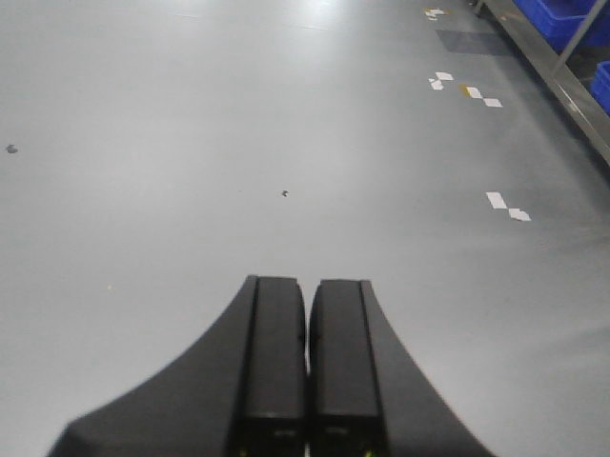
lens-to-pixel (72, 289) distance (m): 1.1
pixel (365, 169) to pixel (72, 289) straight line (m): 0.9
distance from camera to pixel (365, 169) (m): 1.5
